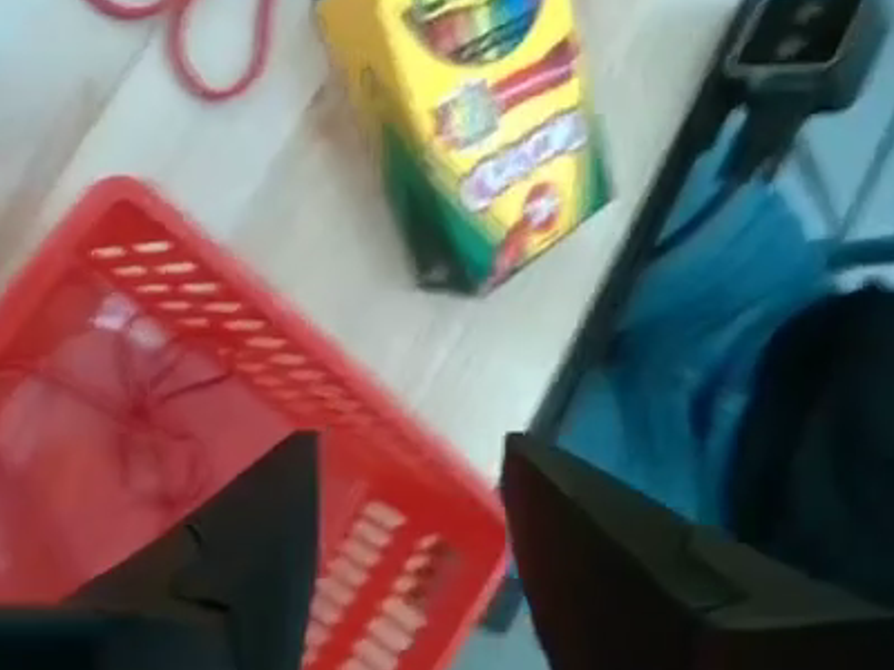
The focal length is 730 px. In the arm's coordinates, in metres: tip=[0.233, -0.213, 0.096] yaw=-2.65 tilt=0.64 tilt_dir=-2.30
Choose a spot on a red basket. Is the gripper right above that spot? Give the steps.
Red basket: at (137, 336)
Where the gripper would land: (166, 370)
Offset right in the picture ≈ -0.008 m
Offset up in the picture ≈ 0.010 m
Picture right, in the arm's axes = (cos(yaw), sin(yaw)) = (cos(-2.65), sin(-2.65)) = (-0.882, -0.472)
Picture up, in the arm's axes = (-sin(yaw), cos(yaw)) = (0.472, -0.882)
Move = offset right · picture right + offset up · picture up = -0.008 · (-0.882, -0.472) + 0.010 · (0.472, -0.882) = (0.012, -0.005) m
Goal = tip + move = (0.233, -0.213) + (0.012, -0.005) = (0.245, -0.218) m
Distance to move = √(0.012² + (-0.005)²) = 0.013 m
Lined up (within 0.02 m)? 0.013 < 0.02, so yes
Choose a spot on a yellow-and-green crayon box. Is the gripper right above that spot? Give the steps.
Yellow-and-green crayon box: at (445, 14)
Where the gripper would land: (166, 370)
Offset right in the picture ≈ 0.070 m
Offset up in the picture ≈ 0.095 m
Picture right, in the arm's axes = (cos(yaw), sin(yaw)) = (cos(-2.65), sin(-2.65)) = (-0.882, -0.472)
Picture up, in the arm's axes = (-sin(yaw), cos(yaw)) = (0.472, -0.882)
Move = offset right · picture right + offset up · picture up = 0.070 · (-0.882, -0.472) + 0.095 · (0.472, -0.882) = (-0.017, -0.117) m
Goal = tip + move = (0.233, -0.213) + (-0.017, -0.117) = (0.216, -0.330) m
Distance to move = √((-0.017)² + (-0.117)²) = 0.118 m
Lined up (within 0.02 m)? 0.118 ≥ 0.02, so no
